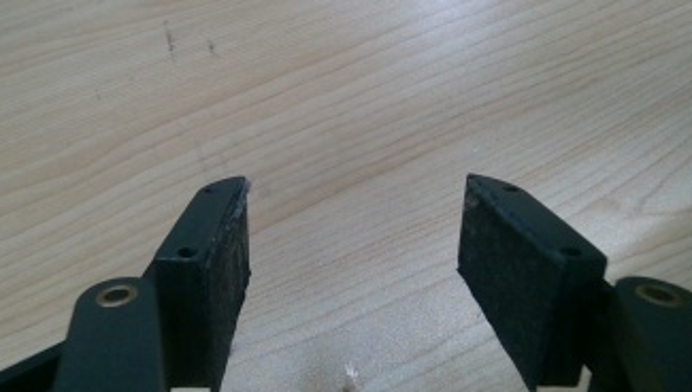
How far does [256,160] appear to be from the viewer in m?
0.195

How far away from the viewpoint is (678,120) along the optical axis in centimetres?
18.8

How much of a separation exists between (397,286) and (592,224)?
0.071m

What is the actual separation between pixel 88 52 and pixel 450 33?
0.198 meters

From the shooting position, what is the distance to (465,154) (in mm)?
187

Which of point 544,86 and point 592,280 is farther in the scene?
point 544,86

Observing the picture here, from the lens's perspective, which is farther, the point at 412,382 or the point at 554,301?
the point at 412,382

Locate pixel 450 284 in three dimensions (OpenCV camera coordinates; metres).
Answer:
(0.034, 0.029, 0.159)

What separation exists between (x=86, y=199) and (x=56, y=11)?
161 mm

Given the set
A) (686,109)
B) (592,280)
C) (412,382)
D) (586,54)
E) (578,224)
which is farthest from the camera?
(586,54)

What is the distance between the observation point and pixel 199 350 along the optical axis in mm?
75

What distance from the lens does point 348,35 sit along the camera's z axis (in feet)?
0.767

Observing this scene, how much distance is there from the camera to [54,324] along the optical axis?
16.1 centimetres

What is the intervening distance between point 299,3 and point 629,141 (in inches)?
6.82

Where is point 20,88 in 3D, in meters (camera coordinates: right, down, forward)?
(-0.178, -0.059, 0.236)

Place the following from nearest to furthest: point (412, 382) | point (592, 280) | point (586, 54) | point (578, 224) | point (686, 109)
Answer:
point (592, 280), point (412, 382), point (578, 224), point (686, 109), point (586, 54)

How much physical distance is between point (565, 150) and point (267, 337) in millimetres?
132

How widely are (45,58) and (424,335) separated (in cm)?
25.3

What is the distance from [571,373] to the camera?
79 millimetres

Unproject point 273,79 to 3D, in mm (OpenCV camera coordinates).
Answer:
(-35, -56, 221)

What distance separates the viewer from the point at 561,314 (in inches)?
2.95

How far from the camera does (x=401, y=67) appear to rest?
0.217 metres
